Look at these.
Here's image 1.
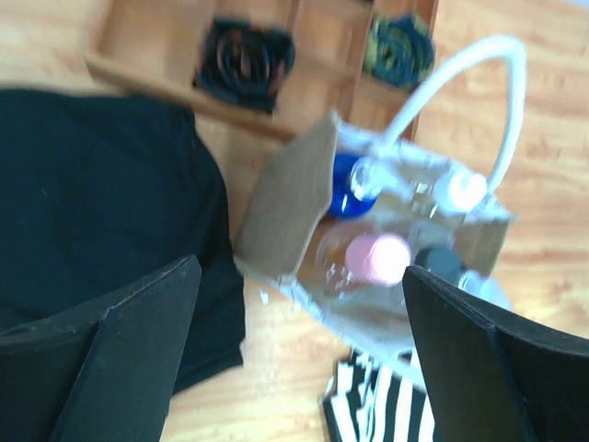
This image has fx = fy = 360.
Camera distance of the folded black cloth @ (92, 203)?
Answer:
Roughly 0.318 m from the viewpoint.
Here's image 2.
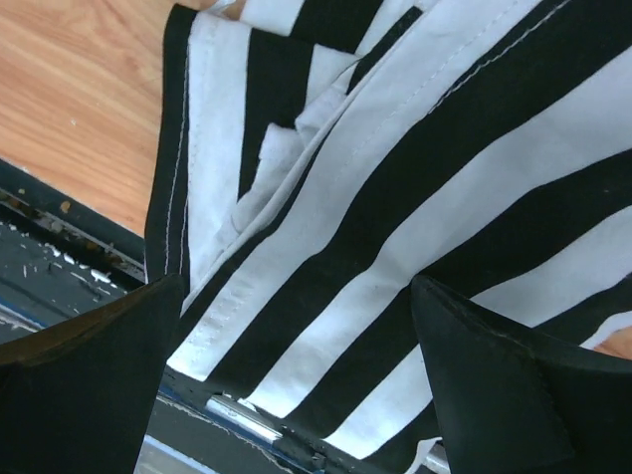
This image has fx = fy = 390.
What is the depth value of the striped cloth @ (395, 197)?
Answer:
The striped cloth @ (395, 197) sits about 0.120 m away.
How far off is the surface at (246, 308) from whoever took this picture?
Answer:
0.159 m, roughly.
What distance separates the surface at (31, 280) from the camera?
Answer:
0.215 m or so.
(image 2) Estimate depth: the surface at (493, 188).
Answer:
Maybe 0.109 m.
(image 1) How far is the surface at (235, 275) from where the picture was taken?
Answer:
0.357 m.
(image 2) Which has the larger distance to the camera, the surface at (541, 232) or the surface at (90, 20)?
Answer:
The surface at (90, 20) is more distant.
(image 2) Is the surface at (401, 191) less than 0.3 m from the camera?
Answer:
yes
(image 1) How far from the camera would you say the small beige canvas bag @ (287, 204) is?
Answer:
The depth is 0.318 m.
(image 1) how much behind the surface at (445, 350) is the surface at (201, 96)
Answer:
That's about 0.232 m.
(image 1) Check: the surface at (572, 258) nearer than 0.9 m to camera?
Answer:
yes
